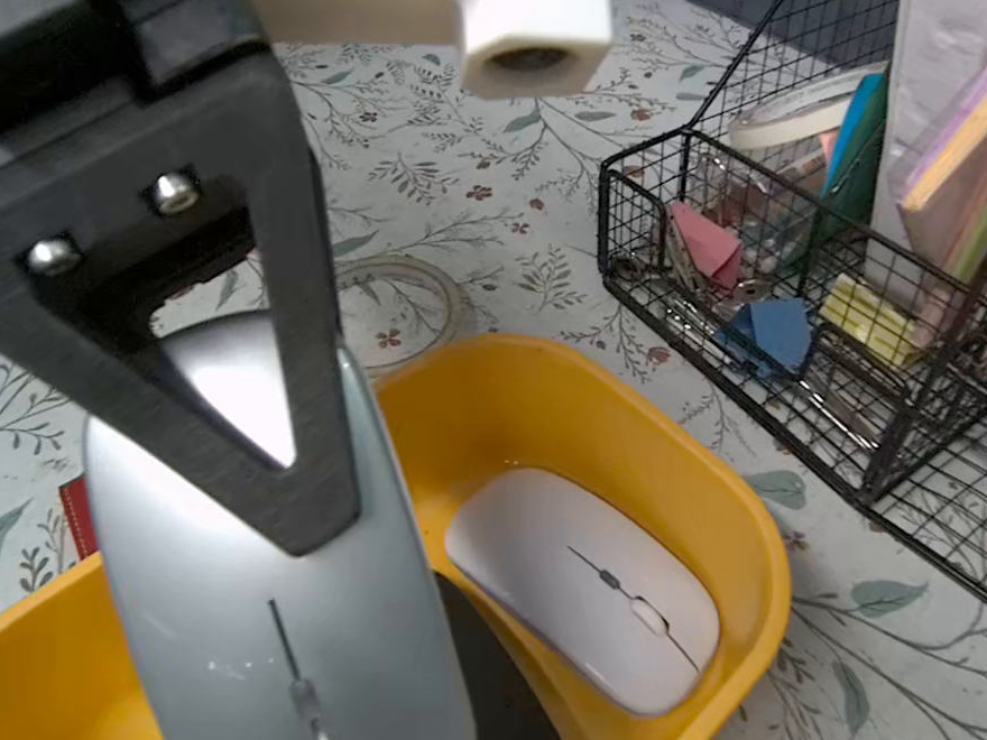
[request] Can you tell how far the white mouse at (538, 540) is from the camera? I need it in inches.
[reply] around 11.1 inches
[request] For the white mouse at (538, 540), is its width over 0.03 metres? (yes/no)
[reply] yes
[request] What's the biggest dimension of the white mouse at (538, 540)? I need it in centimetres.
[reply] around 10.6 centimetres
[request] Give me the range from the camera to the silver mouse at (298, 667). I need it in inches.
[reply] around 5.4 inches
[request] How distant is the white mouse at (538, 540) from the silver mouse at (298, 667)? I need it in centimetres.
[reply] around 15.1 centimetres
